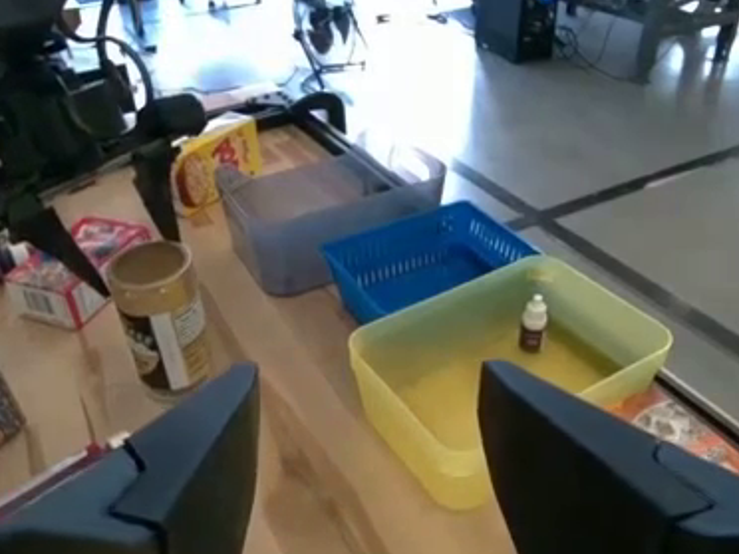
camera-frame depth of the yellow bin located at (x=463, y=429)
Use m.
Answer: roughly 0.452 metres
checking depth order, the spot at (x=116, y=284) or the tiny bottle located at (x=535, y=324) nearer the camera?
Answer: the spot at (x=116, y=284)
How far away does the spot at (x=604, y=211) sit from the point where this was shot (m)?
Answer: roughly 2.279 metres
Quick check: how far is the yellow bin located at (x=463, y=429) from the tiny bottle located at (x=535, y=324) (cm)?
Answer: roughly 10.1 centimetres
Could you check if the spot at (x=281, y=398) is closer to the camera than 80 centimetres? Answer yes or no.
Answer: yes
